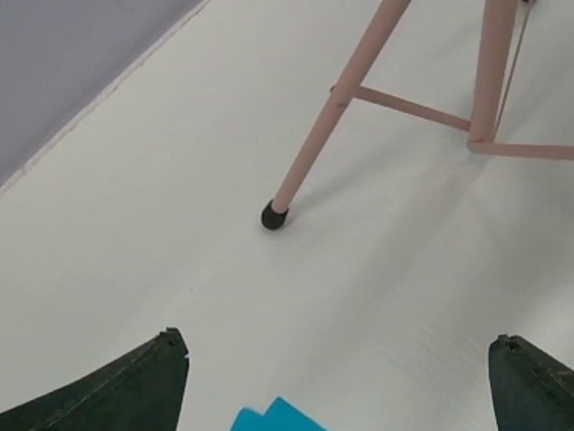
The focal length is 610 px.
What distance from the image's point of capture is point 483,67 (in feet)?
1.290

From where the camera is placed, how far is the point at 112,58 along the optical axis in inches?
23.96

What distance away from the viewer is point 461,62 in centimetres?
54.7

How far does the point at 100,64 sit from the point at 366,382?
0.384m

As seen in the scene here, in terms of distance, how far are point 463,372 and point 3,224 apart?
42.3 cm

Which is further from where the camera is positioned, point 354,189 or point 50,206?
point 50,206

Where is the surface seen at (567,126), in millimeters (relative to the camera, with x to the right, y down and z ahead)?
(238, -77, 500)

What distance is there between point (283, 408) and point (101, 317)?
0.175 m

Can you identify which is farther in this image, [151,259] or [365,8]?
[365,8]

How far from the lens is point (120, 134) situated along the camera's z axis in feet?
1.944

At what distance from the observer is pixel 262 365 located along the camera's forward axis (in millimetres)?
474

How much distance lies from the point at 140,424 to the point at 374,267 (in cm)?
37.9

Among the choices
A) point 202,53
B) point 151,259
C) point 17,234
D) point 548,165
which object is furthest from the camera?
point 202,53

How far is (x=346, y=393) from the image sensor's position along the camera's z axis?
1.477 ft

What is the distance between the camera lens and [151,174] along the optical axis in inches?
22.35

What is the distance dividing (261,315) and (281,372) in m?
0.050

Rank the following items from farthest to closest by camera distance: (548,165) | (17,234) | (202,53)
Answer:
1. (202,53)
2. (17,234)
3. (548,165)

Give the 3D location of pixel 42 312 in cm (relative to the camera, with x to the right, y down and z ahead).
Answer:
(-20.4, 8.3, 53.5)

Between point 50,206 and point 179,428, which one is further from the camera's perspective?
point 50,206

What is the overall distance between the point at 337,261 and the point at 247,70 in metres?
0.212

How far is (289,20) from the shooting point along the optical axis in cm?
60.6

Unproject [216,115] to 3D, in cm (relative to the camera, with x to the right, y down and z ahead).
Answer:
(-6.2, -9.0, 57.9)

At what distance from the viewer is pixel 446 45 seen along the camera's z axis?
558 mm
